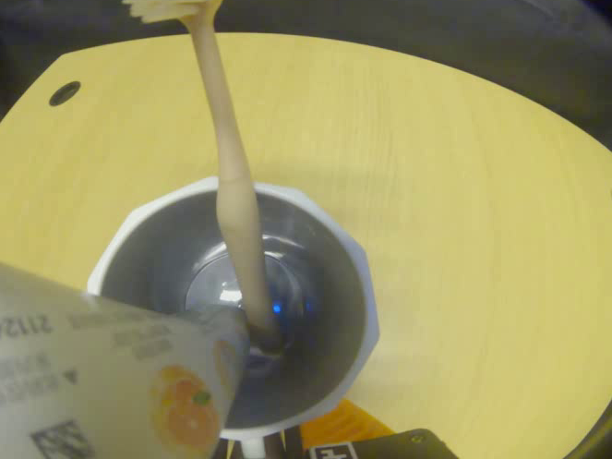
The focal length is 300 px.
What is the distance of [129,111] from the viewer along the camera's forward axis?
0.816 feet

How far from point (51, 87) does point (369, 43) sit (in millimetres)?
489

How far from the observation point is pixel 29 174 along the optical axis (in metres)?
0.213

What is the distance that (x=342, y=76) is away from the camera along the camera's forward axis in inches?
11.53

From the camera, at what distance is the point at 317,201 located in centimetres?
22.4

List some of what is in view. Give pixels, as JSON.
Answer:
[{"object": "beige toothbrush", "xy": [228, 146]}, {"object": "white cup", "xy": [342, 267]}, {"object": "toothpaste tube", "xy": [29, 378]}]

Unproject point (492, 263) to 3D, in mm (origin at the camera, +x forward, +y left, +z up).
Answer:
(219, -163, -31)

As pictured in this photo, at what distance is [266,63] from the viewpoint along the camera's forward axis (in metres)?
0.293

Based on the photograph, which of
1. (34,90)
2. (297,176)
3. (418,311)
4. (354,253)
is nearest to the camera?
(354,253)

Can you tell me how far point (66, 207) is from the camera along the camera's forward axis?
0.202m

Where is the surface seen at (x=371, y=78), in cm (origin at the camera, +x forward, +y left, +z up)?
(29.6, -8.3, 19.4)

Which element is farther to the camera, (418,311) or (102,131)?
(102,131)

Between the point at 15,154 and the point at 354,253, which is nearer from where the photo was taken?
the point at 354,253

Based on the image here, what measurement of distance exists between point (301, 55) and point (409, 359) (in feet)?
1.207

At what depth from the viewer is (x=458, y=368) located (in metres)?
0.184

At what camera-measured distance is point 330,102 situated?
271 millimetres

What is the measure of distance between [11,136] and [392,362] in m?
0.527

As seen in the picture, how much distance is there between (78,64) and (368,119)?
0.442 meters
